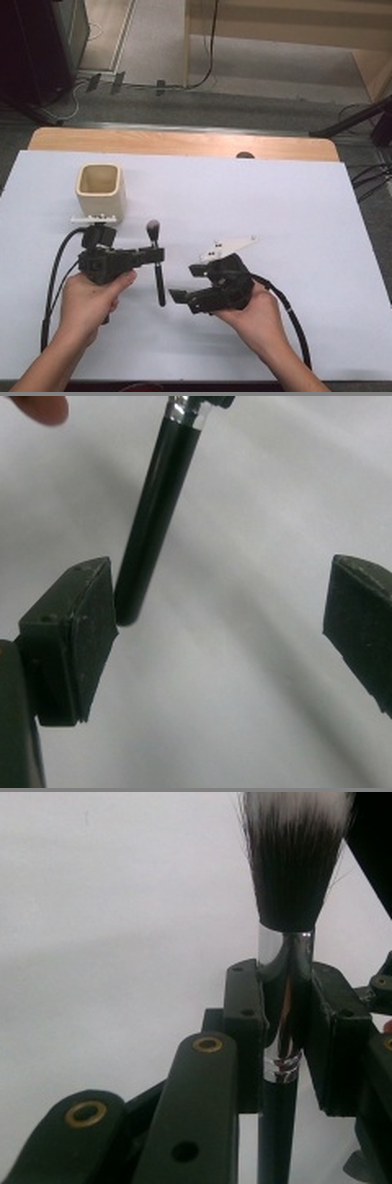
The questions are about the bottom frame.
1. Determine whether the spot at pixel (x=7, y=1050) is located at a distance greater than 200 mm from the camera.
No.
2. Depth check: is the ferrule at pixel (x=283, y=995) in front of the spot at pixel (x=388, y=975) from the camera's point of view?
Yes.
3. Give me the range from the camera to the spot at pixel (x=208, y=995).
~212 mm.
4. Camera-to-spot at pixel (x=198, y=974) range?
~214 mm.
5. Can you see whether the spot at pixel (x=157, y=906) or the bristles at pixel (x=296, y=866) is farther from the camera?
The spot at pixel (x=157, y=906).
